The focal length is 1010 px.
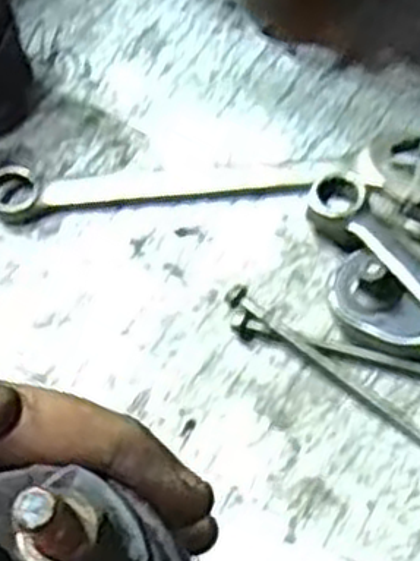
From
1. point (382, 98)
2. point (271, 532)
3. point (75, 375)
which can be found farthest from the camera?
point (382, 98)

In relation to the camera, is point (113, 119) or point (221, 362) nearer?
point (221, 362)

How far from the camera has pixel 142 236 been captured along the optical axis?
0.521 metres

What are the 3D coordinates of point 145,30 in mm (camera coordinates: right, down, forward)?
(-37, -146, 592)

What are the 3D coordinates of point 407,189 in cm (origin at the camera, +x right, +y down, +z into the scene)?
(9.9, -4.6, 50.0)

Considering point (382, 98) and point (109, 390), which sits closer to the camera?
point (109, 390)

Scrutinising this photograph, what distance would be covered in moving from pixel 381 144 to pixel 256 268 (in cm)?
9.3

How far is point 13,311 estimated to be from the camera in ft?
1.663

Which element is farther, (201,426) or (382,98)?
(382,98)

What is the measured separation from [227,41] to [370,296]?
19.5 centimetres

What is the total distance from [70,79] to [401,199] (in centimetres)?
20.4

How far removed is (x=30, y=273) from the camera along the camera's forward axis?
51.8 cm

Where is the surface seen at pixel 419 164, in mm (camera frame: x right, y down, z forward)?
(106, -59, 505)

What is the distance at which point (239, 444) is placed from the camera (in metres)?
0.458

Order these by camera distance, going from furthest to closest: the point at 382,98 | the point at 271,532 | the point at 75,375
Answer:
the point at 382,98, the point at 75,375, the point at 271,532

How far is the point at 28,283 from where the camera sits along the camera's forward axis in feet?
1.689

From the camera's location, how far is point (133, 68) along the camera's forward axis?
57.7 centimetres

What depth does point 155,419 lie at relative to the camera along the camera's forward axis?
469 mm

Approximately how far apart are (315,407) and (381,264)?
7.2cm

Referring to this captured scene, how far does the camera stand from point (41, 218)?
20.95 inches

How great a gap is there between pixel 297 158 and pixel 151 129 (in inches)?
3.26

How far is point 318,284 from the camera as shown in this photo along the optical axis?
0.495 m

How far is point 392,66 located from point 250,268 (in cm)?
14.9
